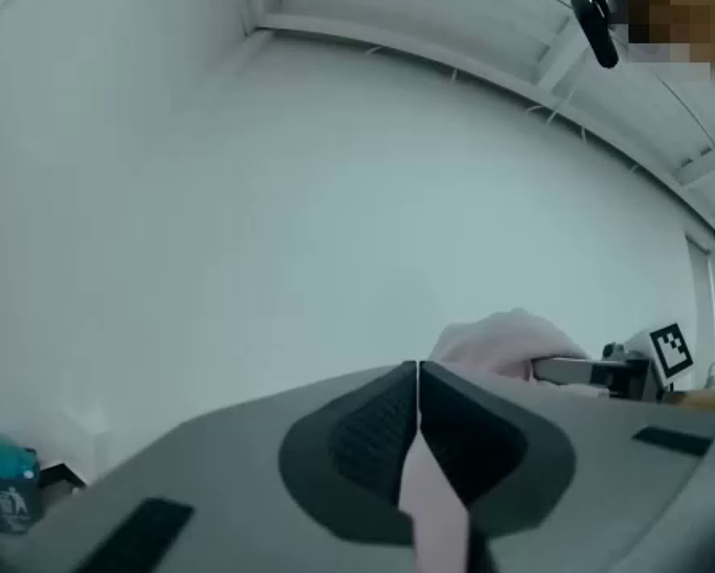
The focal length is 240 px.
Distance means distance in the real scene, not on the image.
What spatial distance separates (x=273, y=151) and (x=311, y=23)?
3.048 ft

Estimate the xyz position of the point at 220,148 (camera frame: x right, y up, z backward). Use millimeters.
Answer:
(-650, 585, -953)

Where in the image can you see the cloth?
[500, 342]

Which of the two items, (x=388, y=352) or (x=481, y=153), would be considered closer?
(x=388, y=352)

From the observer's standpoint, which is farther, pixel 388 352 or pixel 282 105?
pixel 282 105

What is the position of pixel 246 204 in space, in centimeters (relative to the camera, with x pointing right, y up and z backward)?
(-45.9, 31.1, -93.0)

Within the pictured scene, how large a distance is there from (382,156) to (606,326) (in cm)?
150.2

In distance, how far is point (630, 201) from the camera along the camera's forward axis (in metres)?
1.015

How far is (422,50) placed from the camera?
93.9cm

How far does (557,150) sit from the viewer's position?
1041 millimetres

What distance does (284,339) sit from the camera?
87.2 cm

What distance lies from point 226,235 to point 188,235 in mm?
172

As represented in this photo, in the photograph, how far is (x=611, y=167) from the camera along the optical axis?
3.445 ft

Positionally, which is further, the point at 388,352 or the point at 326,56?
the point at 326,56

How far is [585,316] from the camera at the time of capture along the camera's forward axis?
90.9 centimetres

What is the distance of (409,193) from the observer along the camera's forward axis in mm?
968

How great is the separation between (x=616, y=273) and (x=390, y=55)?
6.531 feet

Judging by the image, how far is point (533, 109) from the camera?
107.4cm
